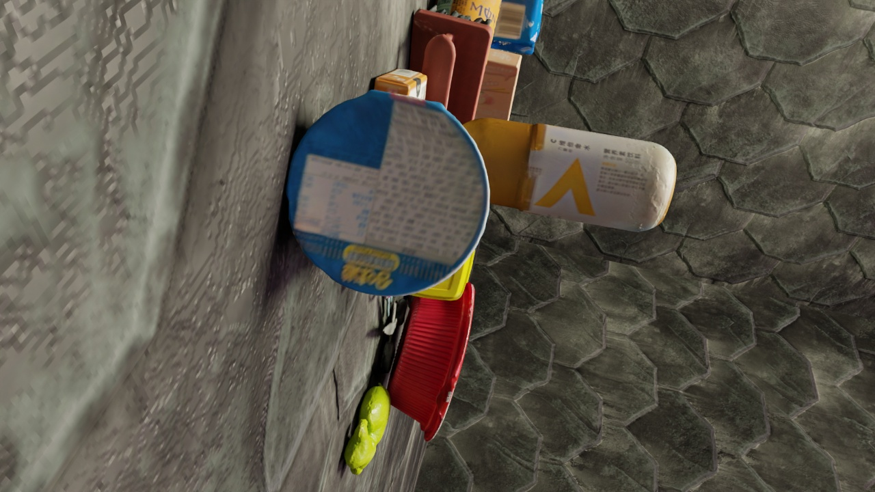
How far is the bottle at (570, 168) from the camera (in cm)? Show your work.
Edges: (471, 136), (677, 171)
Actual span across the line of sight ~ 15.9 cm
Span in pixels = sqrt((677 - 471)**2 + (171 - 136)**2) = 209 px
Focal length ~ 630 px
Distance from the camera = focal length * actual span / span in pixels = 630 * 15.9 / 209 = 47.9 cm
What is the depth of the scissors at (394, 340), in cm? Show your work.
Edges: (397, 298), (385, 374)
Actual span across the line of sight ~ 8.6 cm
Span in pixels = sqrt((397 - 385)**2 + (374 - 298)**2) = 77 px
Distance from the camera = focal length * actual span / span in pixels = 630 * 8.6 / 77 = 70.4 cm
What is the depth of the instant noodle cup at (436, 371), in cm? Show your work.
Edges: (469, 282), (426, 441)
Actual span across the line of sight ~ 19.6 cm
Span in pixels = sqrt((469 - 426)**2 + (441 - 282)**2) = 165 px
Distance from the camera = focal length * actual span / span in pixels = 630 * 19.6 / 165 = 74.8 cm
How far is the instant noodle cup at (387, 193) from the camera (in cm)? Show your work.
Edges: (384, 91), (384, 296)
Actual span across the line of sight ~ 11.5 cm
Span in pixels = 296 - 91 = 205 px
Distance from the camera = focal length * actual span / span in pixels = 630 * 11.5 / 205 = 35.3 cm
